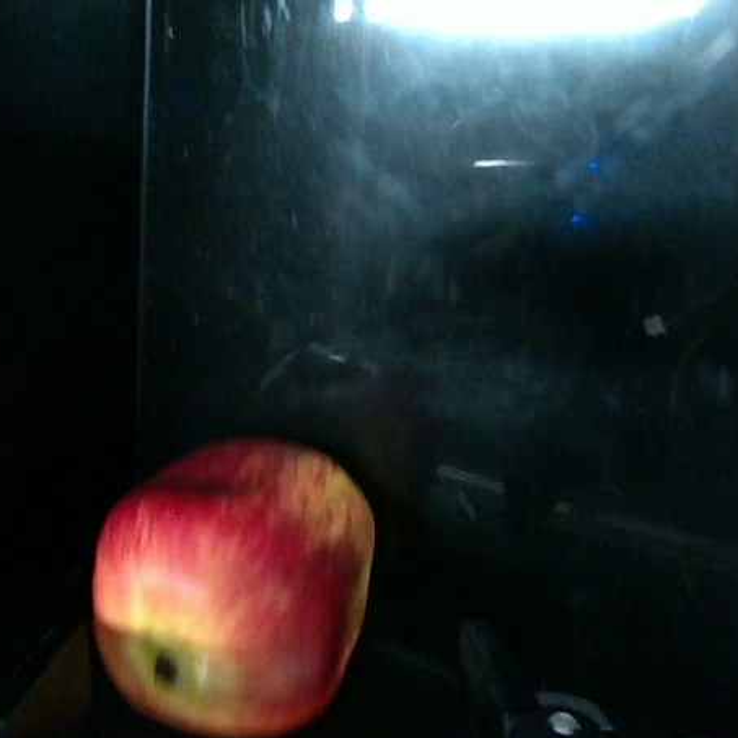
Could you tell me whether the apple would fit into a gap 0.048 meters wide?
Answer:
no
